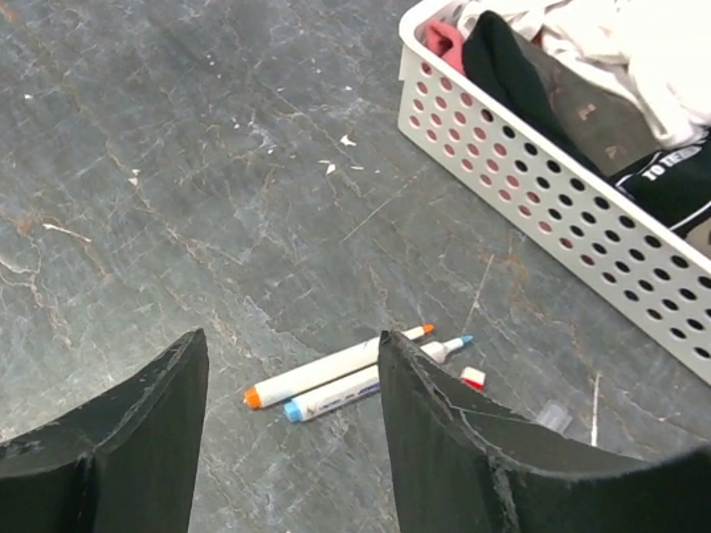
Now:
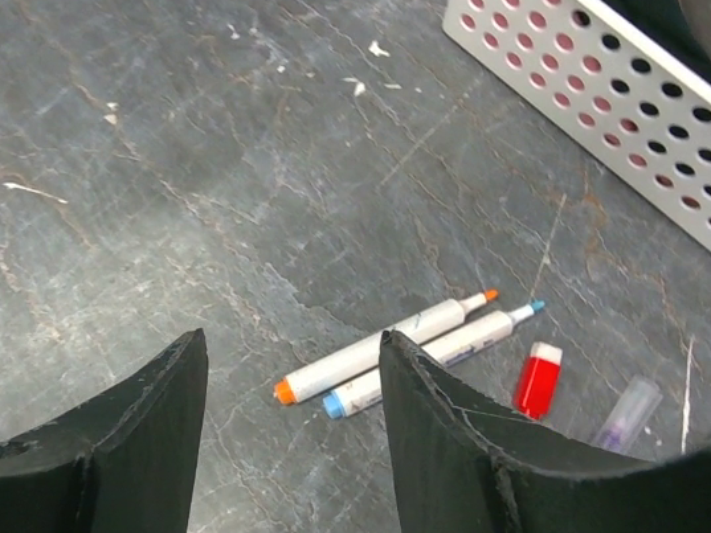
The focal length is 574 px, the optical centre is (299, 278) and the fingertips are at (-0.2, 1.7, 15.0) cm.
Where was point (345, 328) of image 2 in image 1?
[307, 350]
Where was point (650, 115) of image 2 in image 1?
[545, 188]
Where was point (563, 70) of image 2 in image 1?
[482, 156]
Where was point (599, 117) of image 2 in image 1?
[512, 191]
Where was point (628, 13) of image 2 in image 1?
[515, 110]
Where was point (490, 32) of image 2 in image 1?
[430, 129]
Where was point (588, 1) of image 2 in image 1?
[488, 102]
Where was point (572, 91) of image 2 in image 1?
[491, 172]
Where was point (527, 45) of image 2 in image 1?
[456, 137]
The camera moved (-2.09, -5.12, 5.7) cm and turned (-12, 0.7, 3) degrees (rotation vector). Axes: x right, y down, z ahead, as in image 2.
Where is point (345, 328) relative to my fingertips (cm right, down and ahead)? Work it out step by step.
In image 1: (307, 350)
Lens distortion: small
Without the rotation = (307, 350) rotated by (12, -0.7, -3) degrees = (301, 229)
Parallax in y = 229 - 328 = -99 px
Pixels from centre = 229 - 278 = -49 px
Depth = (focal length · move down - pixels from centre · move ahead) / parallax = (574 · (-5.12) - (-49) · 5.7) / (-99) = (-2938.88 - (-279.3)) / (-99) = -2659.58 / (-99) = 26.9 cm
Right of the camera = (x - centre x) · depth / focal length = (345 - 299) · 26.9 / 574 = 2.2 cm
Down from the camera = (y - centre y) · depth / focal length = (328 - 278) · 26.9 / 574 = 2.3 cm
From the fingertips = (right, down, depth) - fingertips = (2.2, 2.3, 26.9) - (-0.2, 1.7, 15.0) = (2.4, 0.6, 11.9) cm
Between the fingers? no
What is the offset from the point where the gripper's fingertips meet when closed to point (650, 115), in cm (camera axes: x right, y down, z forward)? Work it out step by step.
In image 1: (545, 188)
Lens distortion: small
Without the rotation = (545, 188) rotated by (12, -0.7, -3) degrees = (543, 46)
Parallax in x = 543 - 650 = -107 px
Pixels from centre = 543 - 299 = 244 px
Depth = (focal length · move right - pixels from centre · move ahead) / parallax = (574 · (-2.09) - 244 · 5.7) / (-107) = (-1199.66 - 1390.8) / (-107) = -2590.46 / (-107) = 24.2 cm
Right of the camera ≈ 15.0 cm
Down from the camera ≈ -6.9 cm
From the fingertips = (right, down, depth) - fingertips = (15.0, -6.9, 24.2) - (-0.2, 1.7, 15.0) = (15.2, -8.6, 9.2) cm
Between the fingers? no
